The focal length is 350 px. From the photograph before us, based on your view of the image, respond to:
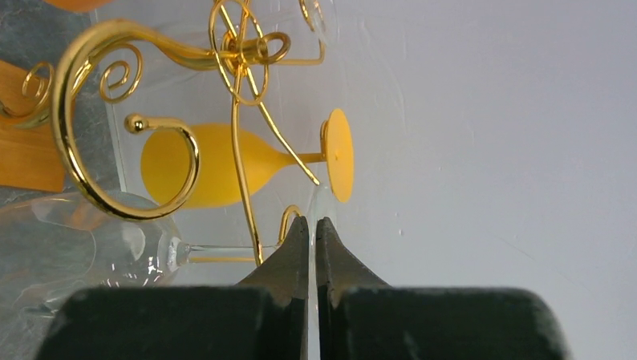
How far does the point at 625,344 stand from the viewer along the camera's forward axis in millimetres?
331

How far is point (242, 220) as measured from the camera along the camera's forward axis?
46.2 centimetres

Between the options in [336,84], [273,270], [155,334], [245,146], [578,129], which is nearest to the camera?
[155,334]

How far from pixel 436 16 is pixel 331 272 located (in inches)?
13.40

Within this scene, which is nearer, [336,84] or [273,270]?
[273,270]

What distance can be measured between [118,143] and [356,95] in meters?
0.33

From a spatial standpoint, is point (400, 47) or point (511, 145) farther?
point (400, 47)

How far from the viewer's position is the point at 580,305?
13.33 inches

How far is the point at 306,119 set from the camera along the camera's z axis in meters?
0.41

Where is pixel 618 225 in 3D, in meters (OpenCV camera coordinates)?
(0.279, 0.043, 0.319)

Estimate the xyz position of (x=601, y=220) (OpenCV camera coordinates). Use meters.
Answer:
(0.266, 0.039, 0.323)

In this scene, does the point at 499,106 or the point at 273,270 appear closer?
the point at 273,270

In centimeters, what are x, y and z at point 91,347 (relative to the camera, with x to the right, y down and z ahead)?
(-2.1, 1.5, 3.1)

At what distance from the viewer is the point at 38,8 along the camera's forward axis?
0.39 meters

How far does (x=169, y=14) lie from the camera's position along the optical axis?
45.2cm

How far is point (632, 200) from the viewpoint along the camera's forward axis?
31.3cm

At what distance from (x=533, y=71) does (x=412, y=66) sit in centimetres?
11.1

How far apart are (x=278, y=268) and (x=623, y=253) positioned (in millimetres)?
378

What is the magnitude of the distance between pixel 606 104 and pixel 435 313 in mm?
380

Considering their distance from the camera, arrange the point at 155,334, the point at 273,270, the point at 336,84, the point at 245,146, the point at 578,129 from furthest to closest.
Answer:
the point at 336,84 > the point at 578,129 > the point at 245,146 > the point at 273,270 > the point at 155,334

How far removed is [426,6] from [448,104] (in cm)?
10.0

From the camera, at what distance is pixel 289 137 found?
421mm

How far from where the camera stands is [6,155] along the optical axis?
0.33 m
